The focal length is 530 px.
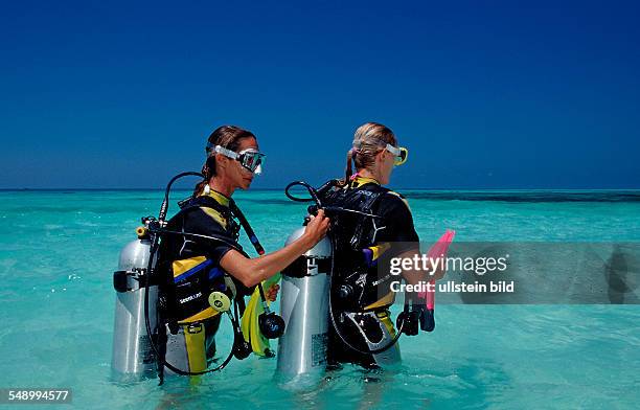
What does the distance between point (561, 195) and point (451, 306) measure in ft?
183

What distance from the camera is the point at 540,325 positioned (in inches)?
213

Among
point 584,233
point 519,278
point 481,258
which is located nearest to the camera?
point 519,278

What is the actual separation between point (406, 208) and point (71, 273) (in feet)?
22.5

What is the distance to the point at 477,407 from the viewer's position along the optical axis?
326 cm

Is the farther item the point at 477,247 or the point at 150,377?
the point at 477,247

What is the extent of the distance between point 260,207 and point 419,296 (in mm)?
27274

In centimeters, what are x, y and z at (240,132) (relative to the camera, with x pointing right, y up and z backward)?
(-42, 38, -278)

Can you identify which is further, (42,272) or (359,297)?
(42,272)

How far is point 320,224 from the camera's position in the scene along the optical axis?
2.50 m

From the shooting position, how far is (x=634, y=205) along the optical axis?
28516 millimetres

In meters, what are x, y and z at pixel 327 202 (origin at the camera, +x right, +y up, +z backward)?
(0.04, 0.01, -2.92)

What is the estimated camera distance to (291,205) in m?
32.3

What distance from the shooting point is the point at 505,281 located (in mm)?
8008

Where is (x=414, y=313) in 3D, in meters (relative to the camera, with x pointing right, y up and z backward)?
(0.49, -0.56, -2.75)

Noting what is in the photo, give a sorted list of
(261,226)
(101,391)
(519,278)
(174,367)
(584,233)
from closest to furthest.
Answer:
(174,367)
(101,391)
(519,278)
(584,233)
(261,226)

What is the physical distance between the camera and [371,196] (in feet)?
8.80

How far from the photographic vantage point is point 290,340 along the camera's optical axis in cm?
269

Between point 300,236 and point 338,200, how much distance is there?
0.39 meters

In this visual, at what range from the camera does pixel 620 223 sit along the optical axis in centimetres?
1748

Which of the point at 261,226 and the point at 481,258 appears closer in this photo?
the point at 481,258

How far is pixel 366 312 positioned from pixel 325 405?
1.96 feet

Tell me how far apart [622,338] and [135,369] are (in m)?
4.32
